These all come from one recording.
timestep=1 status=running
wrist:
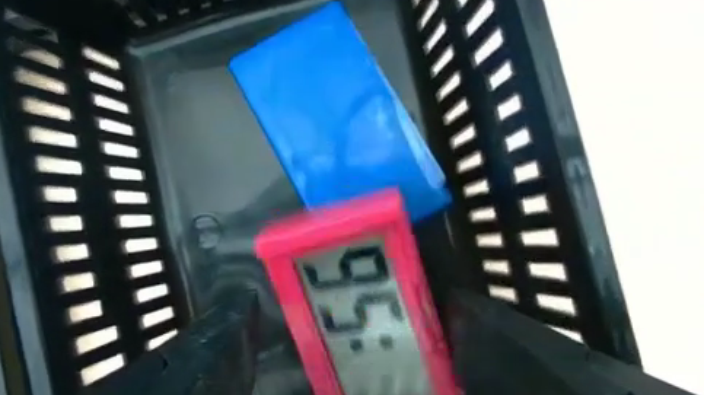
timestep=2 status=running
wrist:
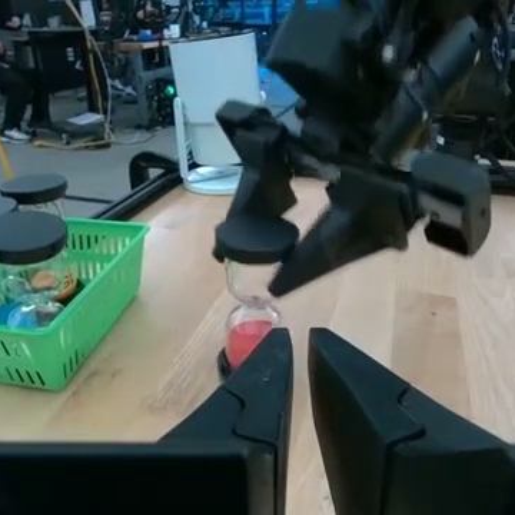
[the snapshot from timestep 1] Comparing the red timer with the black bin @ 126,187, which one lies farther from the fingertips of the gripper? black bin
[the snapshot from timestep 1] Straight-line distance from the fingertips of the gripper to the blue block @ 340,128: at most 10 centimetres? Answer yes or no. Yes.
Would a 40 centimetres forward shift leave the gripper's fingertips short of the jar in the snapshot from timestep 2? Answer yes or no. No.
